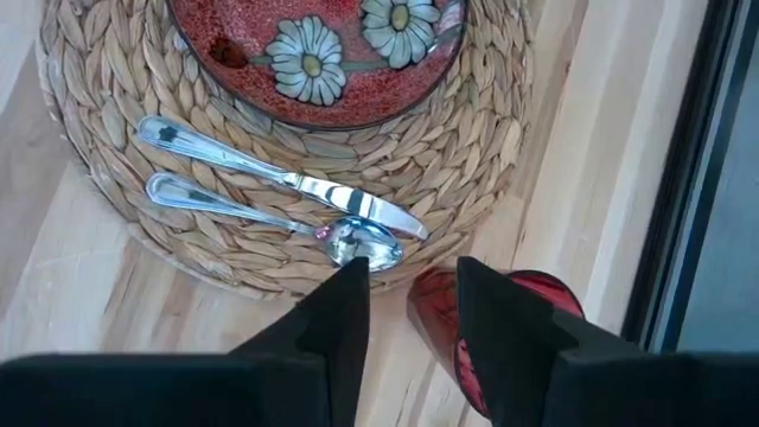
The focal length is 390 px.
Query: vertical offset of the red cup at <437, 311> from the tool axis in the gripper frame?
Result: 9.1 centimetres down
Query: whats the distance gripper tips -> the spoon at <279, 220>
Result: 18.9 centimetres
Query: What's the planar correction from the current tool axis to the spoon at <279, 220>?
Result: 8.3 centimetres left, then 4.6 centimetres down
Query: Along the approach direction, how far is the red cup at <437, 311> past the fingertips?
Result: 11.6 centimetres
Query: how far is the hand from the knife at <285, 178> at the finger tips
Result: 19.1 centimetres
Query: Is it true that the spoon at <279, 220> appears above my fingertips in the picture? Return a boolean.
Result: True
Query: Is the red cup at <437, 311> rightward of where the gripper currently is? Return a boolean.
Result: True
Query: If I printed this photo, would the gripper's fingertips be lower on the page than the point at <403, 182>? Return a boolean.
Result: True
